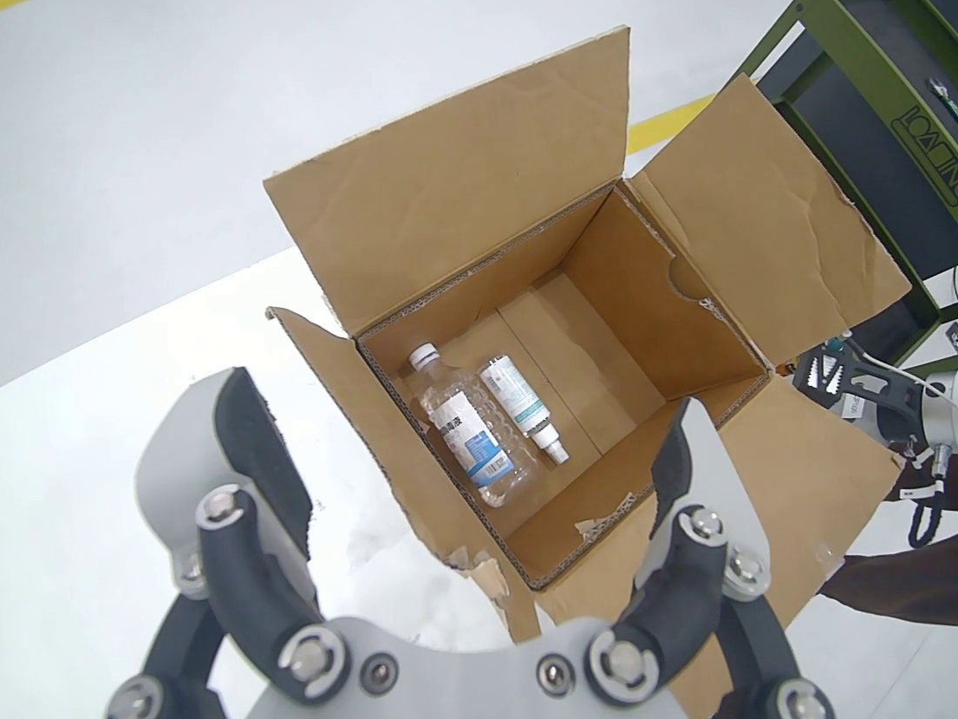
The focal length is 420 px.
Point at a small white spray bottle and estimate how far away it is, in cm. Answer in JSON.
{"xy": [520, 408], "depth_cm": 45.8}
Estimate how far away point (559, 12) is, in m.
1.569
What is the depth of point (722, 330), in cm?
39.2
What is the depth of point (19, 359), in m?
0.918
